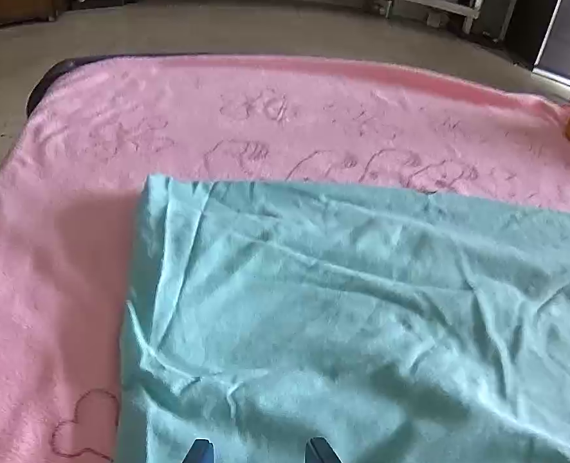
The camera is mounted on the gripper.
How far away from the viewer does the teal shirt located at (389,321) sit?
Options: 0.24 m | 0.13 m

0.24 m

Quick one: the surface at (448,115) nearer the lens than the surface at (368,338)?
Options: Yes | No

No

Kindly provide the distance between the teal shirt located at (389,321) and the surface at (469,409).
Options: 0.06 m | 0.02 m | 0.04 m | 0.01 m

0.06 m

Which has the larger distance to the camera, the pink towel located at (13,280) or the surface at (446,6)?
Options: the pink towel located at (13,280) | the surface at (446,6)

the surface at (446,6)

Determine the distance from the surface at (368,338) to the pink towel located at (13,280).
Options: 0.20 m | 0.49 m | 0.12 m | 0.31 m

0.20 m

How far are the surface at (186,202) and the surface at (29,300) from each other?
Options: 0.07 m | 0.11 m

0.11 m

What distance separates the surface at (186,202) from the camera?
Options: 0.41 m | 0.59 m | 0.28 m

0.28 m

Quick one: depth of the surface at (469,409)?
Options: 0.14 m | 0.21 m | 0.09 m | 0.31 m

0.21 m

